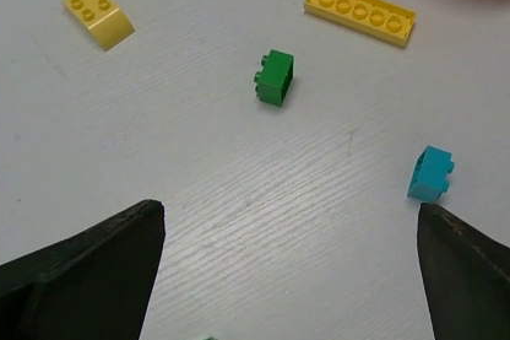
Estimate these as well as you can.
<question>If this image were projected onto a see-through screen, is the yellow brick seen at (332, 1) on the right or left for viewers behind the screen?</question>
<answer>left</answer>
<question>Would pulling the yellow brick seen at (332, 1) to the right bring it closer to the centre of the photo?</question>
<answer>no</answer>
